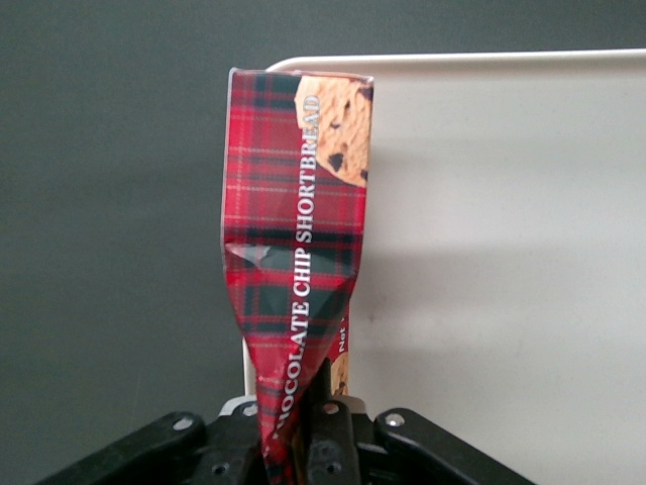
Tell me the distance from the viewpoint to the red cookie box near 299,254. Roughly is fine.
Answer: Looks like 10cm.
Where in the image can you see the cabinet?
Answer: I don't see a cabinet.
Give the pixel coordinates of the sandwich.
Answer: I don't see a sandwich.
